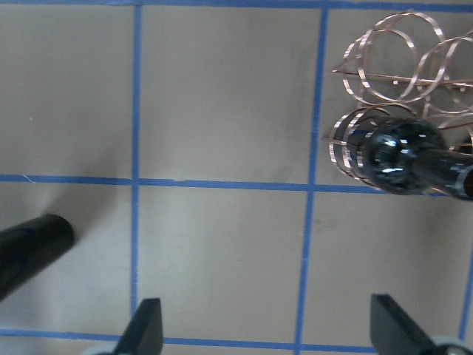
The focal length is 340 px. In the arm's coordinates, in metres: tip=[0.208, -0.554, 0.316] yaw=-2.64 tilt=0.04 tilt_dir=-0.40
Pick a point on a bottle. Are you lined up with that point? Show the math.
Bottle: pixel (403, 155)
Where the gripper would land: (254, 203)
Offset right in the image ≈ 0.122 m
Offset up in the image ≈ 0.065 m
Image right, in the arm's axes = (cos(yaw), sin(yaw)) = (cos(-2.64), sin(-2.64)) = (-0.877, -0.481)
Image up, in the arm's axes = (-sin(yaw), cos(yaw)) = (0.481, -0.877)
Move = offset right × image right + offset up × image up = 0.122 × (-0.877, -0.481) + 0.065 × (0.481, -0.877) = (-0.076, -0.116) m
Target = tip + move = (0.208, -0.554) + (-0.076, -0.116) = (0.132, -0.670) m
Distance to move = √((-0.076)² + (-0.116)²) = 0.139 m
Lined up (within 0.02 m)? 0.139 ≥ 0.02, so no
